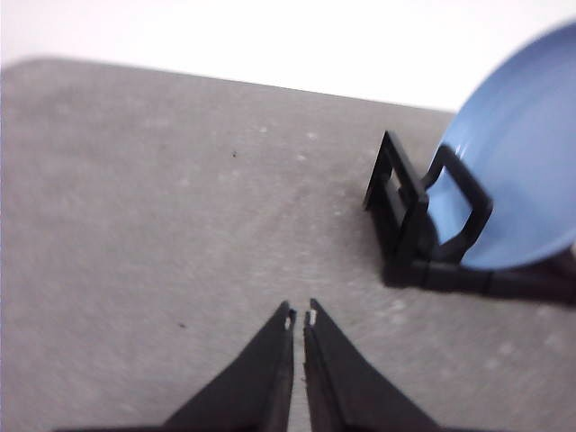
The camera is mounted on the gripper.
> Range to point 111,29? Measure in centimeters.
The depth is 65.2 cm.
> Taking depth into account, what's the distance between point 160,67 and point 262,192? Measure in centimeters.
Approximately 41.3 cm.
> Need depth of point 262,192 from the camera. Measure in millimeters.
That's 400 mm.
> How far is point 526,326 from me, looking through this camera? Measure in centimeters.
Estimated at 30.3 cm.
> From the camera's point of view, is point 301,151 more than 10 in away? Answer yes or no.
yes
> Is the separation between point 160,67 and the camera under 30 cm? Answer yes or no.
no
